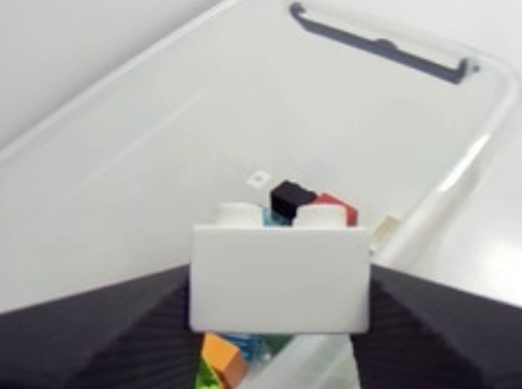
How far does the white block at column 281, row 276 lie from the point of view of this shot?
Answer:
3.7 inches
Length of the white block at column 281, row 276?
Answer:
1.3 inches
